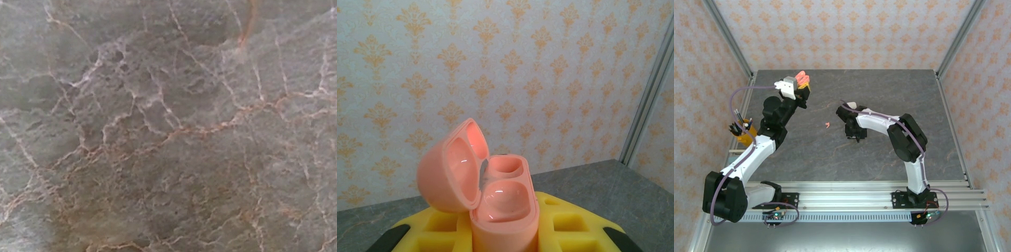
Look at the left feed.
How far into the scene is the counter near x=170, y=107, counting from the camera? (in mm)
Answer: I'd estimate 83 mm.
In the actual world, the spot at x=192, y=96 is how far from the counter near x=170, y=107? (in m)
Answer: My estimate is 0.005 m.
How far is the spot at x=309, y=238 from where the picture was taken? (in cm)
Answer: Roughly 9.0 cm.
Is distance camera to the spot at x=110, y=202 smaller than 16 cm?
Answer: yes
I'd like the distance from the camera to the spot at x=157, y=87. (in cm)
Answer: Roughly 8.2 cm from the viewpoint.
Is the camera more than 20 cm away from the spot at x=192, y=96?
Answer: no
